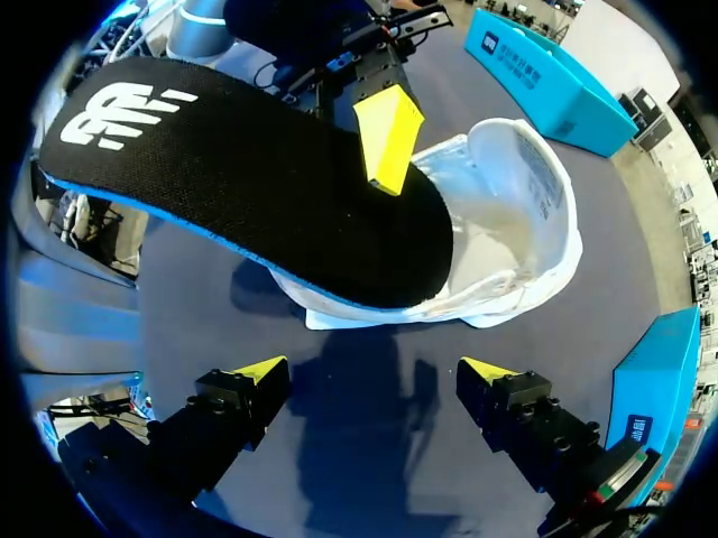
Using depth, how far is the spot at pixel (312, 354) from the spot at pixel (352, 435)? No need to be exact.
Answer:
about 84 millimeters
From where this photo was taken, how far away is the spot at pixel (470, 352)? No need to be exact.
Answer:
about 200 millimeters
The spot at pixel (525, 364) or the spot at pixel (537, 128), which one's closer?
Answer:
the spot at pixel (525, 364)
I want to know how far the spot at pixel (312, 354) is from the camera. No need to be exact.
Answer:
about 193 millimeters
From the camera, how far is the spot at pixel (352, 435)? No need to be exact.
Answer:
about 177 millimeters
